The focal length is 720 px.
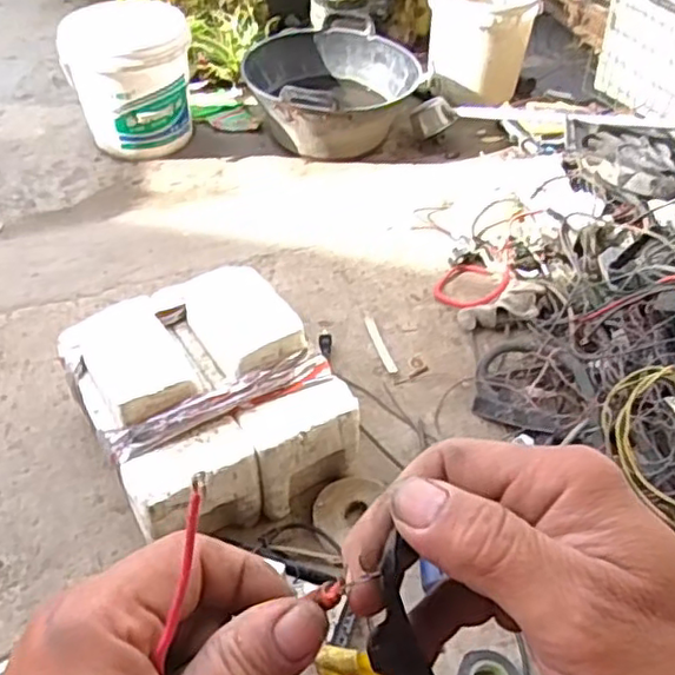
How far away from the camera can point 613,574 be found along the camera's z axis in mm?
206

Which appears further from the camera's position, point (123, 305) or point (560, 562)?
point (123, 305)

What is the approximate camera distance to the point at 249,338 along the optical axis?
2.701 feet

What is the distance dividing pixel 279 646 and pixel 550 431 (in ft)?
2.34

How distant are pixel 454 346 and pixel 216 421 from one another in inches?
15.99

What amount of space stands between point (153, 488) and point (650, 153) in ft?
3.17

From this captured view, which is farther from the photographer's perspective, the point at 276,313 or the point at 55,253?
the point at 55,253

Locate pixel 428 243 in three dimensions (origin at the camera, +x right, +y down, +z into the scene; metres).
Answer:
(0.149, -0.155, 1.181)

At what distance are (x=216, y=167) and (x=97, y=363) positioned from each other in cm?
72.4

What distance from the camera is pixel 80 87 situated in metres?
1.34

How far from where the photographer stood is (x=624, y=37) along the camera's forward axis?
4.455 feet

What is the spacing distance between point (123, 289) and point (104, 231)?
0.598 ft

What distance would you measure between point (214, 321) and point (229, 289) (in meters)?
0.05

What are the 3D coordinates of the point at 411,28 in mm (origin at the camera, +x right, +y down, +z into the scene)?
(177, -735, 1704)

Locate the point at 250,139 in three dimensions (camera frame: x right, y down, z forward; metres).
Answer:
(-0.181, -0.410, 1.485)

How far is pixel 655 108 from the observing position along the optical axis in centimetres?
134.7

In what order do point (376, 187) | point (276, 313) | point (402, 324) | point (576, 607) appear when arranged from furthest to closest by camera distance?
point (376, 187)
point (402, 324)
point (276, 313)
point (576, 607)

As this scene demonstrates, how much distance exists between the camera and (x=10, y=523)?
2.634 feet

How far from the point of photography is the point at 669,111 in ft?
4.30

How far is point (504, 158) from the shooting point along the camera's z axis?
54.32 inches

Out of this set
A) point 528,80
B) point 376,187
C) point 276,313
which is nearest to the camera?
point 276,313

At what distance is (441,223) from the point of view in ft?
3.97
